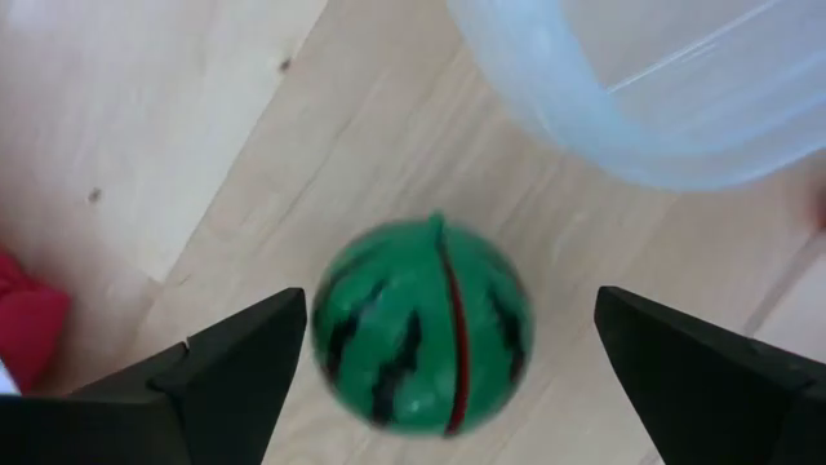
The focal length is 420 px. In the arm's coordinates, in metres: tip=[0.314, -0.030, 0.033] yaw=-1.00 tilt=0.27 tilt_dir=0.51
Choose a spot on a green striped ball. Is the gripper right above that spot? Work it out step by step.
Green striped ball: at (422, 322)
Going straight down, the gripper lands at: (455, 309)
Gap right in the image ≈ -0.009 m
Gap up in the image ≈ -0.001 m
Image right, in the arm's axes = (cos(yaw), sin(yaw)) = (cos(-1.00), sin(-1.00)) = (0.540, -0.841)
Image up, in the arm's axes = (-sin(yaw), cos(yaw)) = (0.841, 0.540)
Move = gap right * image right + gap up * image up = -0.009 * (0.540, -0.841) + (-0.001) * (0.841, 0.540) = (-0.006, 0.007) m
Target = tip + move = (0.314, -0.030) + (-0.006, 0.007) = (0.308, -0.023) m
Distance to move = sqrt((-0.006)^2 + 0.007^2) = 0.009 m
Lined up (within 0.02 m)? 0.009 < 0.02, so yes
